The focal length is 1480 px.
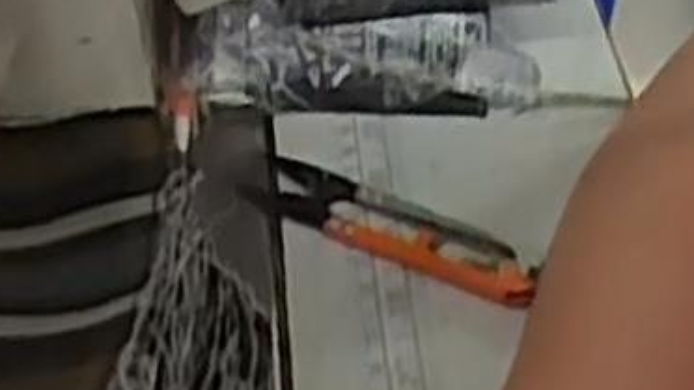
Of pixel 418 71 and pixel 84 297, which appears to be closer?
pixel 84 297

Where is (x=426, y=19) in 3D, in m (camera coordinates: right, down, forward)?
(0.025, -0.056, 0.473)

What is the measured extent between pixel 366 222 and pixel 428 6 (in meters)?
0.079

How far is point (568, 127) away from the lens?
0.469 meters

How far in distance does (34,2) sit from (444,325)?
0.144m

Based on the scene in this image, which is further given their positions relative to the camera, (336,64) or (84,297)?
(336,64)

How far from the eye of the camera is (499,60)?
470mm

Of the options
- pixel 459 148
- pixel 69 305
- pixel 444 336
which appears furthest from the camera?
pixel 459 148

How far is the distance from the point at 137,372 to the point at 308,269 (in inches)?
4.84

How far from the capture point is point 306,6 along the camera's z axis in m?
0.459

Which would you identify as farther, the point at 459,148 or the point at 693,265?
the point at 459,148

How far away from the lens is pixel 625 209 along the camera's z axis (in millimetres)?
368

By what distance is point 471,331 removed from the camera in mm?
412

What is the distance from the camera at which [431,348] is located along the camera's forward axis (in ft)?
1.342

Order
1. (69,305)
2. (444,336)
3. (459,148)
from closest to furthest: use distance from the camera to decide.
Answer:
1. (69,305)
2. (444,336)
3. (459,148)

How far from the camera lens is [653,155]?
1.248 ft

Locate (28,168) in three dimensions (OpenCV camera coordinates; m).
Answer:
(-0.074, -0.006, 0.349)

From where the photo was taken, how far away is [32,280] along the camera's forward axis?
0.341 meters

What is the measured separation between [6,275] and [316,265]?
114 mm

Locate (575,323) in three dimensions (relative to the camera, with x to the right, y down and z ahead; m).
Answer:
(0.052, 0.029, 0.338)

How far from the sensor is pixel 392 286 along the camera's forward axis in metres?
0.423

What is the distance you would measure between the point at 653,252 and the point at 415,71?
0.147m
